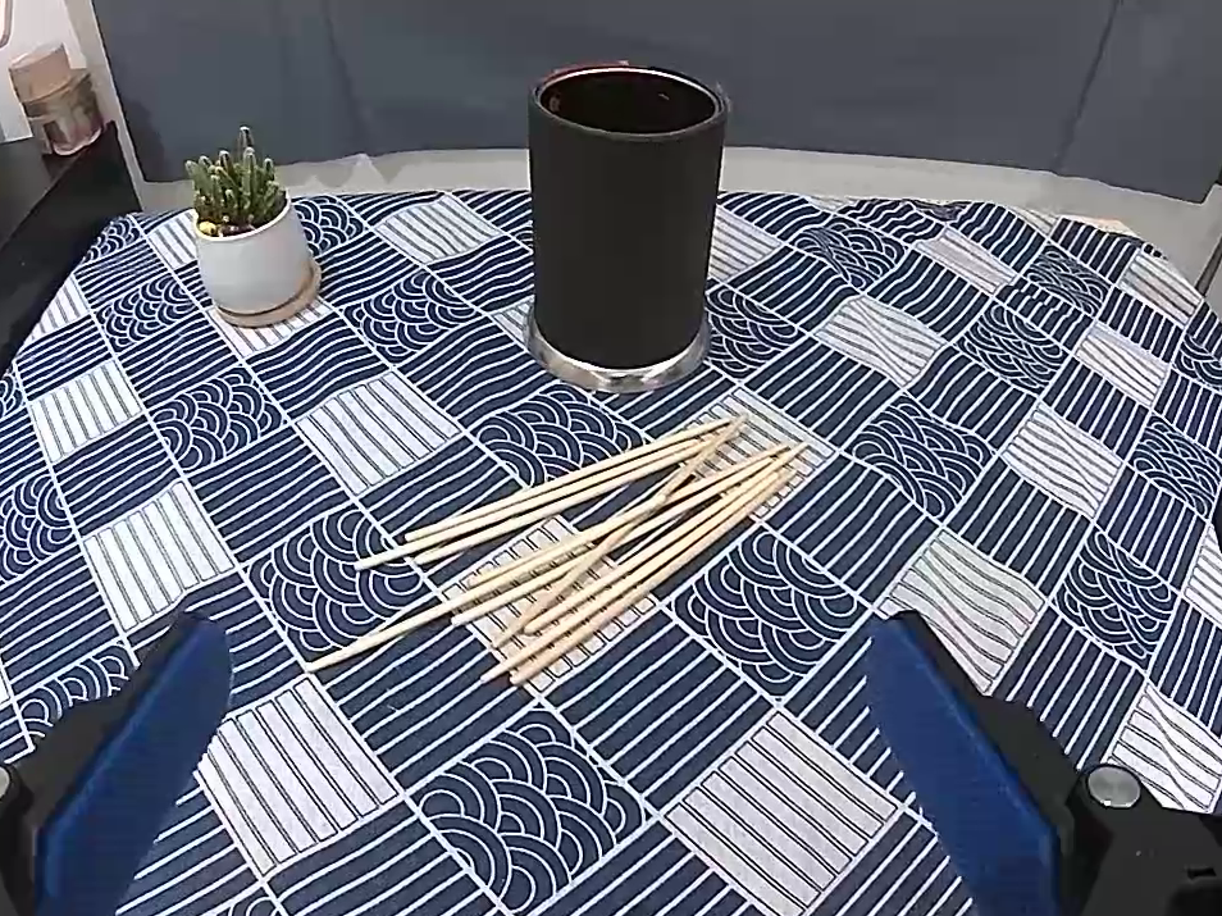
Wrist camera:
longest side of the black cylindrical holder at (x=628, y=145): 19.3 cm.
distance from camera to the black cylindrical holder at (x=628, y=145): 36.7 cm.
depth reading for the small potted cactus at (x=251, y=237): 47.2 cm.
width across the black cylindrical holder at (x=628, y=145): 9.8 cm.
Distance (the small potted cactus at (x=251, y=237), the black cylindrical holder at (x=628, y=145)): 25.1 cm.
